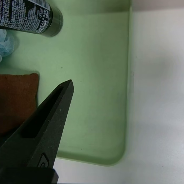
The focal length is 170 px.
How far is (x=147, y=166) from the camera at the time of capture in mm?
241

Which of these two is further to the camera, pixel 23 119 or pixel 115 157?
pixel 23 119

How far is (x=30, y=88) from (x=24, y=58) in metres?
0.060

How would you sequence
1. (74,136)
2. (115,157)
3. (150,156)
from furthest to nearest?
(74,136), (115,157), (150,156)

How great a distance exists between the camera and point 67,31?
0.947ft

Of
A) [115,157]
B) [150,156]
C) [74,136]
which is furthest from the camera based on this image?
[74,136]

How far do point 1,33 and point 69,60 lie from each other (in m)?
0.101

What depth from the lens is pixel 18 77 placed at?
0.291 meters

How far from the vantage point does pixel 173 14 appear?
0.737ft

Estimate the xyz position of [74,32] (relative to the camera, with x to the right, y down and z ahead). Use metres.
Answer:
(-0.027, -0.094, 0.284)

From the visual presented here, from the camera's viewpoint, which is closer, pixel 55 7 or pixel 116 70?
pixel 116 70

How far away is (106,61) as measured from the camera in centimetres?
26.3

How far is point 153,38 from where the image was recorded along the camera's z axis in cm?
23.6

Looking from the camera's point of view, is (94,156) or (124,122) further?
(94,156)

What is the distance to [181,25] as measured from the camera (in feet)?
0.721

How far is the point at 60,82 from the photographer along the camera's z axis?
11.65 inches

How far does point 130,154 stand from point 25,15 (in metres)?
0.233

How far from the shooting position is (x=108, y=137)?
265 mm

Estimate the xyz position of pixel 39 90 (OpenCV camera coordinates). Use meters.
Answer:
(-0.087, -0.003, 0.313)

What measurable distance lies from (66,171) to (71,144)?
48 mm

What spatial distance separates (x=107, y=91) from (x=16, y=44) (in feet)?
0.607

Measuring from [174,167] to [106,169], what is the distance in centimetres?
10.5

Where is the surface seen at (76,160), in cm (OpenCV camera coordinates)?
(-2.3, 11.0, 28.4)
